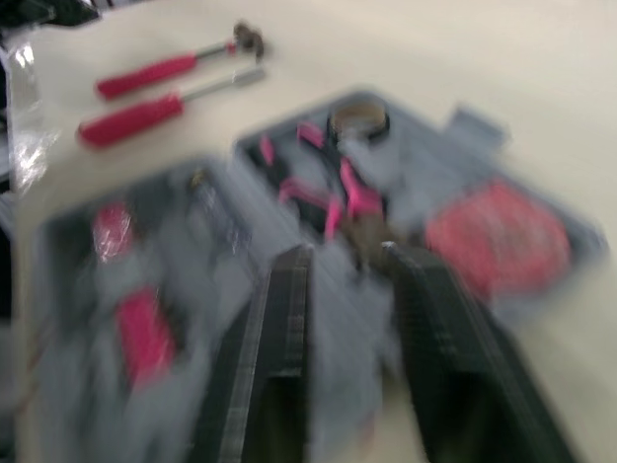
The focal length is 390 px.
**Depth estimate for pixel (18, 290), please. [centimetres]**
22 cm

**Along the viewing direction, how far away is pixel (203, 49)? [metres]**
0.44 m

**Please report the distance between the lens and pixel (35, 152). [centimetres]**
33 cm

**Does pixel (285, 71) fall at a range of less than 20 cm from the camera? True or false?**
False

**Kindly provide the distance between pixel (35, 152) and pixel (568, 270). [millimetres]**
398 mm

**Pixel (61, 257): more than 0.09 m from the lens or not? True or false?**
True

